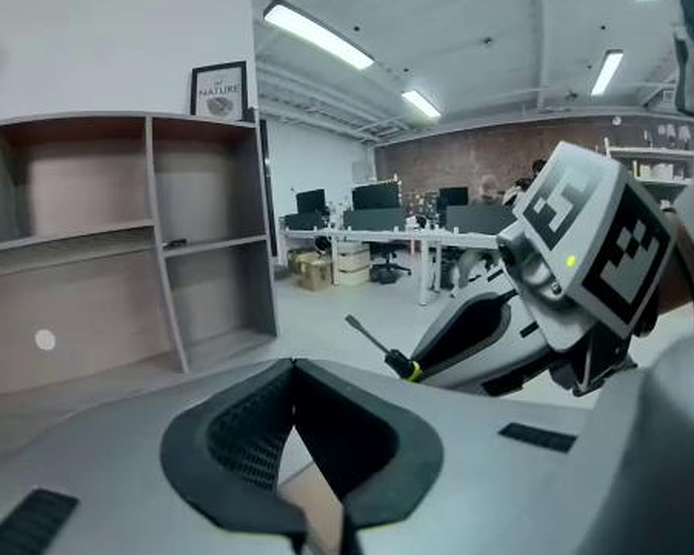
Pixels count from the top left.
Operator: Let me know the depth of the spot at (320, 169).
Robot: 4.17 m
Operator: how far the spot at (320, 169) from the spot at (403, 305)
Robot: 3.02 m
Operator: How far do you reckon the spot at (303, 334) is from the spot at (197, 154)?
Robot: 0.58 m
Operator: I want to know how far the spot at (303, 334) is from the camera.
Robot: 0.65 m
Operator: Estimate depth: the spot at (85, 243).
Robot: 0.29 m
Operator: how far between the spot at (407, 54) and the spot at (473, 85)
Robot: 1.51 m
